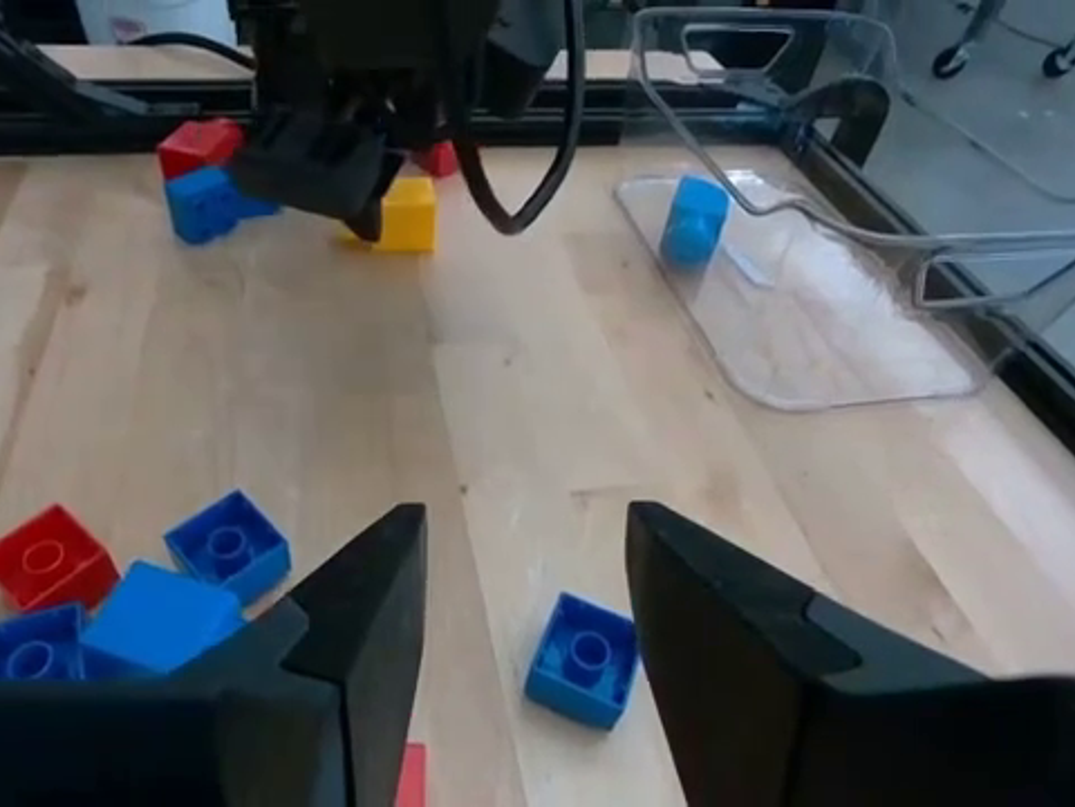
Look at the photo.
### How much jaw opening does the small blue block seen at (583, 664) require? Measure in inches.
About 1.3in.

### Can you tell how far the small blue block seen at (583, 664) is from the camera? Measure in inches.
About 9.3in.

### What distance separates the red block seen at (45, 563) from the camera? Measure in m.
About 0.255m.

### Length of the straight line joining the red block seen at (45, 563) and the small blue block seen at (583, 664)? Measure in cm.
About 19.0cm.

